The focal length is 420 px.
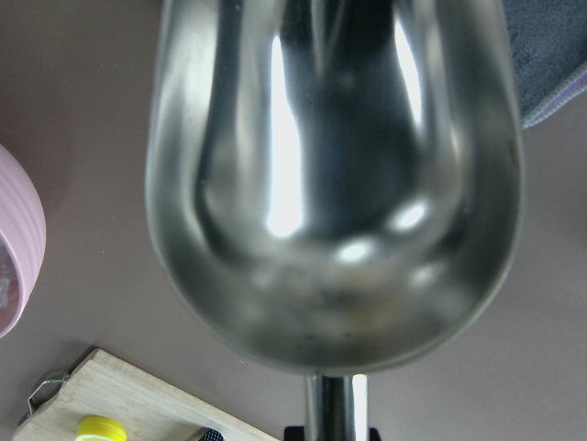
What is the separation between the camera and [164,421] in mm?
512

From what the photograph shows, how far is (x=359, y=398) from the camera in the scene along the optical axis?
120 mm

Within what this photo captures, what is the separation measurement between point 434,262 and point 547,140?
19.7 centimetres

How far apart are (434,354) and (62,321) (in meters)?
0.391

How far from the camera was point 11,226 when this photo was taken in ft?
0.875

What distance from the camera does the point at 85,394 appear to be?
48.8 cm

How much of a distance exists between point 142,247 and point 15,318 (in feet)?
0.367

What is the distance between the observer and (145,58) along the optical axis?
0.289 meters

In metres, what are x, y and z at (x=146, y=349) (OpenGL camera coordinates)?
(-0.162, -0.143, -0.464)

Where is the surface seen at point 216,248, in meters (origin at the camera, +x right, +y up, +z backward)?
(-0.029, -0.011, -0.157)

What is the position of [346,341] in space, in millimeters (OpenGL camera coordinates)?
(16, -38, -132)

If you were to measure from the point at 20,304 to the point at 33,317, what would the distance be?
182 millimetres

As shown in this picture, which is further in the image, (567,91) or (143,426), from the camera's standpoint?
(143,426)

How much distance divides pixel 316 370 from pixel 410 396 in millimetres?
415

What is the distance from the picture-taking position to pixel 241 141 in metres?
0.179

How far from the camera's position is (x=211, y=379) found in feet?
1.602

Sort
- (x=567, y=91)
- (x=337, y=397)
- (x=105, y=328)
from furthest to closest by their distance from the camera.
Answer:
(x=105, y=328), (x=567, y=91), (x=337, y=397)

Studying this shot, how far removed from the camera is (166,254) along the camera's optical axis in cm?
17.0

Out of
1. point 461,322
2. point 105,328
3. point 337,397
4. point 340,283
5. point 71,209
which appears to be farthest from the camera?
point 105,328

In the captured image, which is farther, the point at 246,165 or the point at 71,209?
the point at 71,209

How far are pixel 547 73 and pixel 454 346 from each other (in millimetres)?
278

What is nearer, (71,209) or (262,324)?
(262,324)

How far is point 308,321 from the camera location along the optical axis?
0.137 metres
